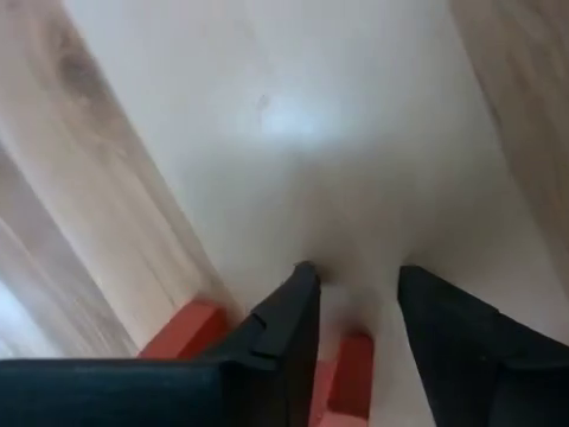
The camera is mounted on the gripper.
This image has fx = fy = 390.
Give the depth of the spot at x=362, y=189 relative to the camera. No need to be exact.

about 0.09 m

Give the depth of the spot at x=317, y=263 relative to the camera. No need to be exact.

about 0.10 m

Give the depth of the spot at x=390, y=160 relative to the camera. No need to be exact.

about 0.08 m

Give the depth of the spot at x=172, y=144 relative to the camera. No need to be exact.

about 0.10 m

Give the depth of the spot at x=544, y=97 relative to the camera. No need to be exact.

about 0.07 m

Give the depth of the spot at x=517, y=185 relative to the camera. No need to be exact.

about 0.08 m

